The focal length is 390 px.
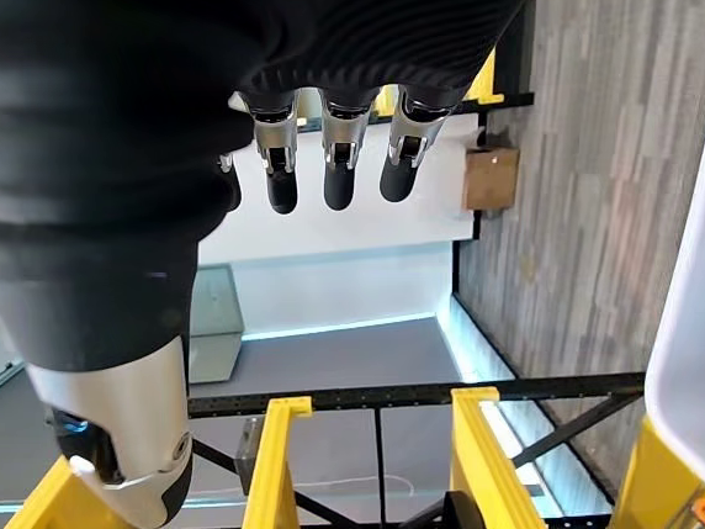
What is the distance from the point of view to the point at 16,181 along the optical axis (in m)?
0.044

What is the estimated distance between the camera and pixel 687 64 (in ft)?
2.616

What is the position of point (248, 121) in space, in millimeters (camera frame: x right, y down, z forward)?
(-18, -24, 66)

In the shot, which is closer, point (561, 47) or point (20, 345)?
point (20, 345)

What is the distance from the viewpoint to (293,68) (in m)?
0.080

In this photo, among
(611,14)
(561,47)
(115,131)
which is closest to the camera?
(115,131)

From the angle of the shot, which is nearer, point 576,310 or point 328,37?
point 328,37

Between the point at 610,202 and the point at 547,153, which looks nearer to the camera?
the point at 610,202

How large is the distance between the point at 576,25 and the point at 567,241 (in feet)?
1.909

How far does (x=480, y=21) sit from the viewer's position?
0.077 metres

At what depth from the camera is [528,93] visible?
1.280m

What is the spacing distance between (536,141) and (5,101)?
147.9 centimetres

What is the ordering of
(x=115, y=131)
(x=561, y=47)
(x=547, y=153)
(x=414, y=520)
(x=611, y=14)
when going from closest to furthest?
1. (x=115, y=131)
2. (x=414, y=520)
3. (x=611, y=14)
4. (x=561, y=47)
5. (x=547, y=153)

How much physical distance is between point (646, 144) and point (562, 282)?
1.680ft

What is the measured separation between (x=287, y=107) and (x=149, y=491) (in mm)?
123

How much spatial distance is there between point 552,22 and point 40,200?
1365mm

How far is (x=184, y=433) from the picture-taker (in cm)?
8.0

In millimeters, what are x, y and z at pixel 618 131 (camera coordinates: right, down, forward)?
(626, -315, 987)

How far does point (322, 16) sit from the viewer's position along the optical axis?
0.212ft

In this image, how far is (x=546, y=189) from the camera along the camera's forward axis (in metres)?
1.322

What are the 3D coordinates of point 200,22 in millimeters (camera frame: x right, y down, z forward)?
(-19, -29, 47)

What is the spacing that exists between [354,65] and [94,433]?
0.084 metres

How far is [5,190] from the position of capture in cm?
4.4
